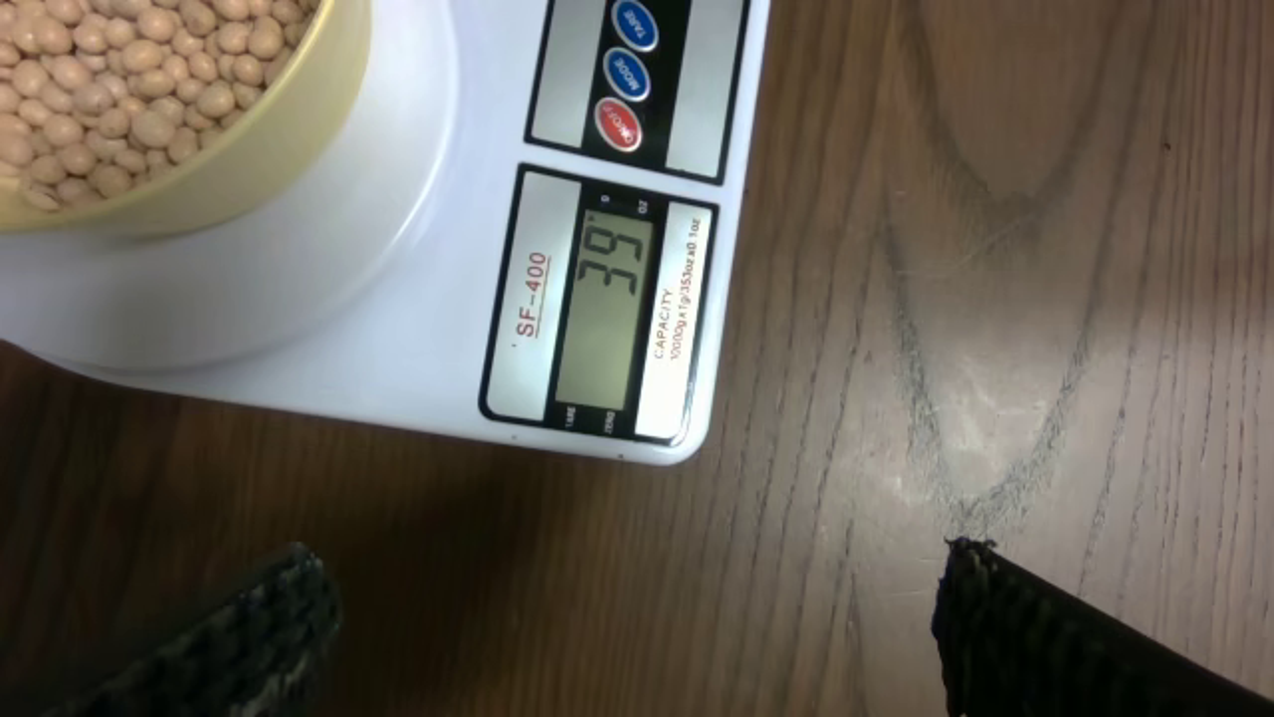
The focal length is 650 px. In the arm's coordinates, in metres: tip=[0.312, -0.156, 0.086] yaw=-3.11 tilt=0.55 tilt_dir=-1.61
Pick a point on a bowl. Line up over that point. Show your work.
Bowl: pixel (267, 148)
Spot straight below the gripper: (623, 502)
Offset right in the image ≈ -0.068 m
Offset up in the image ≈ 0.074 m
Image right, in the arm's axes = (cos(yaw), sin(yaw)) = (cos(-3.11), sin(-3.11)) = (-1.000, -0.032)
Image up, in the arm's axes = (-sin(yaw), cos(yaw)) = (0.032, -1.000)
Move = offset right × image right + offset up × image up = -0.068 × (-1.000, -0.032) + 0.074 × (0.032, -1.000) = (0.070, -0.072) m
New position = tip + move = (0.312, -0.156) + (0.070, -0.072) = (0.382, -0.228) m
Distance to move = √(0.070² + (-0.072)²) = 0.100 m
Lined up to begin with (within 0.02 m)? 0.100 ≥ 0.02, so no
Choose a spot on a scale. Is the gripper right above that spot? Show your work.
Scale: pixel (470, 289)
Spot straight below the gripper: (623, 502)
Offset right in the image ≈ -0.040 m
Offset up in the image ≈ 0.057 m
Image right, in the arm's axes = (cos(yaw), sin(yaw)) = (cos(-3.11), sin(-3.11)) = (-1.000, -0.032)
Image up, in the arm's axes = (-sin(yaw), cos(yaw)) = (0.032, -1.000)
Move = offset right × image right + offset up × image up = -0.040 × (-1.000, -0.032) + 0.057 × (0.032, -1.000) = (0.042, -0.056) m
New position = tip + move = (0.312, -0.156) + (0.042, -0.056) = (0.354, -0.212) m
Distance to move = √(0.042² + (-0.056)²) = 0.070 m
Lined up (within 0.02 m)? 0.070 ≥ 0.02, so no
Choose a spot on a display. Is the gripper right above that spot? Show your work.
Display: pixel (608, 285)
Spot straight below the gripper: (623, 502)
Offset right in the image ≈ -0.005 m
Offset up in the image ≈ 0.060 m
Image right, in the arm's axes = (cos(yaw), sin(yaw)) = (cos(-3.11), sin(-3.11)) = (-1.000, -0.032)
Image up, in the arm's axes = (-sin(yaw), cos(yaw)) = (0.032, -1.000)
Move = offset right × image right + offset up × image up = -0.005 × (-1.000, -0.032) + 0.060 × (0.032, -1.000) = (0.007, -0.060) m
New position = tip + move = (0.312, -0.156) + (0.007, -0.060) = (0.319, -0.216) m
Distance to move = √(0.007² + (-0.060)²) = 0.060 m
Lined up (within 0.02 m)? 0.060 ≥ 0.02, so no
